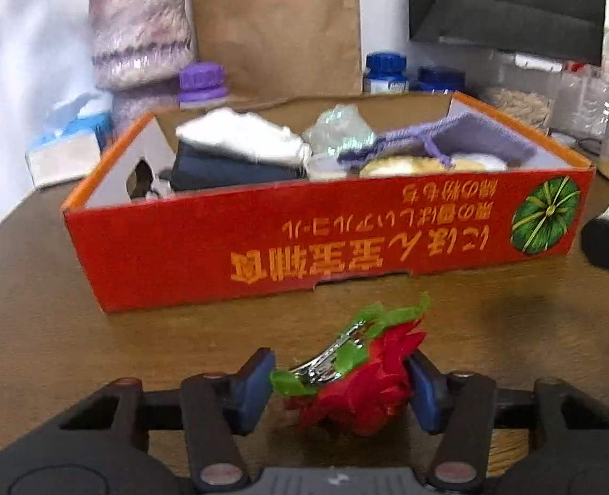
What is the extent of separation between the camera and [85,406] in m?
0.079

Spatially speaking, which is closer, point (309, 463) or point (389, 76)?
point (309, 463)

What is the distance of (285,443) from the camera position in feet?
0.494

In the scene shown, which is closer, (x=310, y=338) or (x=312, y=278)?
(x=310, y=338)

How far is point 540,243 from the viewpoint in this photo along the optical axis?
0.238m

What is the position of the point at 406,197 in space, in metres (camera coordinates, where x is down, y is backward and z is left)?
(-0.026, -0.203, -0.053)

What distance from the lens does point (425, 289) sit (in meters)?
0.228

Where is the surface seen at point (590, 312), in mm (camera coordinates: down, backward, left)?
(39, -198, -174)

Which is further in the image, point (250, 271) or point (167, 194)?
point (167, 194)

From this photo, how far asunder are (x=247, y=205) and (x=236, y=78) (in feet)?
1.119

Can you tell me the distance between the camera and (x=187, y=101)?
1.391ft

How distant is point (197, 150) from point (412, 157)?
0.139 metres

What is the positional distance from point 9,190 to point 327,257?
0.688m

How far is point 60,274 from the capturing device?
262 millimetres

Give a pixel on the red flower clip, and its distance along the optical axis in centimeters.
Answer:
[369, 384], 12.5 centimeters

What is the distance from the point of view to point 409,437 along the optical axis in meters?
0.148

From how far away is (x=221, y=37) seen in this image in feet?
1.463

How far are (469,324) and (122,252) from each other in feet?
0.624
